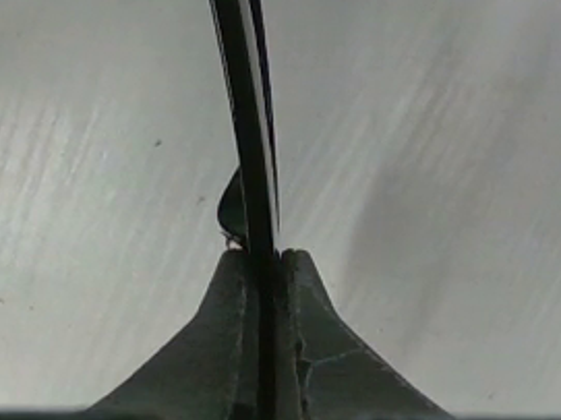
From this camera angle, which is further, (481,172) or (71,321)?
(71,321)

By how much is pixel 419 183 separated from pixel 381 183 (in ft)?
0.035

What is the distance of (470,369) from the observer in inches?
9.71

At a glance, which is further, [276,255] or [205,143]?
[205,143]

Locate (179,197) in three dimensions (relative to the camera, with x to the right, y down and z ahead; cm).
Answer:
(-3.0, -0.4, 23.8)

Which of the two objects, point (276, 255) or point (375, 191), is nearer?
point (276, 255)

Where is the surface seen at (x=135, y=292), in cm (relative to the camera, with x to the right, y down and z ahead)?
(-4.4, 2.5, 24.7)

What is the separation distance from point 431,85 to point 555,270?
0.216 feet

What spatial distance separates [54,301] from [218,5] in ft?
0.553

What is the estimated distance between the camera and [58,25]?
22.6cm

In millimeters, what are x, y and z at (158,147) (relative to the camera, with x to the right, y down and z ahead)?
(-35, -18, 234)

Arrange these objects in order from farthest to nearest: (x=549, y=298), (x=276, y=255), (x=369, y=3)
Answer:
(x=549, y=298) → (x=369, y=3) → (x=276, y=255)

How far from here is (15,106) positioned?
0.765 ft

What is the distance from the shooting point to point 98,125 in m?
0.233

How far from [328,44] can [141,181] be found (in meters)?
0.067

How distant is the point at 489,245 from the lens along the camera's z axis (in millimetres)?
235

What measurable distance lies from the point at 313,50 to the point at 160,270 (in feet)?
0.262

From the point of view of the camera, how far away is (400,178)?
23.2 cm

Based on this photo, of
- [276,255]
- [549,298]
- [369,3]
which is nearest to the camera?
[276,255]

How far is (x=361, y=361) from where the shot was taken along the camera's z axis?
0.307ft

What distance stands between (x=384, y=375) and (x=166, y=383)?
0.078ft

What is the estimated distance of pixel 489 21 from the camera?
21.8 cm

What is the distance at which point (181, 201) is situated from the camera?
23.8cm
